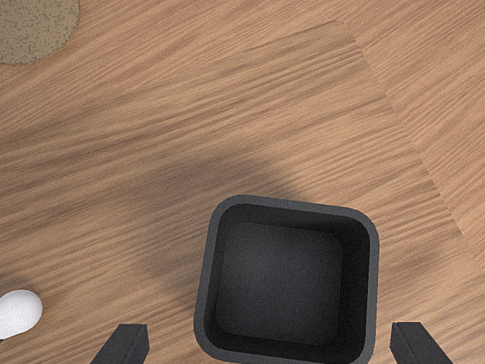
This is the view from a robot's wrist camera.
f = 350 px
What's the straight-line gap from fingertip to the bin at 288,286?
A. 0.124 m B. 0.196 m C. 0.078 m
A
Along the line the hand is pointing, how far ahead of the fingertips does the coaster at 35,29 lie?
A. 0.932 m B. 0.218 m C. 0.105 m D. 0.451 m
B
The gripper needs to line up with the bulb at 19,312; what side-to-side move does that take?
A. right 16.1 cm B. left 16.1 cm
B
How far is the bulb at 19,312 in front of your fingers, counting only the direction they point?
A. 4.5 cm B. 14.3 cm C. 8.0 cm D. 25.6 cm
C
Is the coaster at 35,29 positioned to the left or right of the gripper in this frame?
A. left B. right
A
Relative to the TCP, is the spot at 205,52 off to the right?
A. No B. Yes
A
